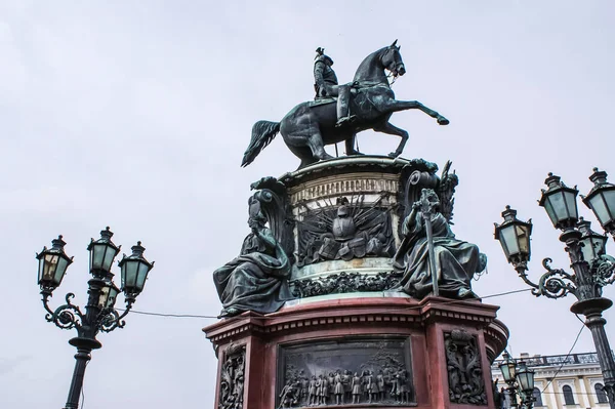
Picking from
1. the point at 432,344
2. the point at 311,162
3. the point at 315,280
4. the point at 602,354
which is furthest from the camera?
the point at 311,162

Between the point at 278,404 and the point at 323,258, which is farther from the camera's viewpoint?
the point at 323,258

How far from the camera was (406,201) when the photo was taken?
11.6 metres

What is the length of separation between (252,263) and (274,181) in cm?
210

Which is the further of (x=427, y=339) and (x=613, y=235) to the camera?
(x=427, y=339)

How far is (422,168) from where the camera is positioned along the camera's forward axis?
11727mm

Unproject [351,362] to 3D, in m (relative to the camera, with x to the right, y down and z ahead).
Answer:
(0.69, 2.49, 9.20)

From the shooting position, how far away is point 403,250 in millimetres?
10812

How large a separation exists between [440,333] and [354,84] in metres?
6.81

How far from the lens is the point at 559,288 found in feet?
27.3

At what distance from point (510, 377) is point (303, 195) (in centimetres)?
935

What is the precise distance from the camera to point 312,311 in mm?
9484

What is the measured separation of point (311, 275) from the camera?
11.1 metres

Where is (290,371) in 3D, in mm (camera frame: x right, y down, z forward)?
(-274, 2711, 9461)

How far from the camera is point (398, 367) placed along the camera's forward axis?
356 inches

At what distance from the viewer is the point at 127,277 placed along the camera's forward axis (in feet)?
35.4

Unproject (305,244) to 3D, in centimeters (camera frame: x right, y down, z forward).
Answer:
(-3, 80, 1166)

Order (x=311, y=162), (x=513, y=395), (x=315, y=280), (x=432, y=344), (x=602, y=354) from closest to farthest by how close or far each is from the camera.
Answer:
(x=602, y=354)
(x=432, y=344)
(x=315, y=280)
(x=311, y=162)
(x=513, y=395)

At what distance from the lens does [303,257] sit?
37.9 feet

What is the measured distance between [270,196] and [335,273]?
2.27 meters

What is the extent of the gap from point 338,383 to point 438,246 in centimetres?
296

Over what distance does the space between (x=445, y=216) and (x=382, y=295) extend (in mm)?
2897
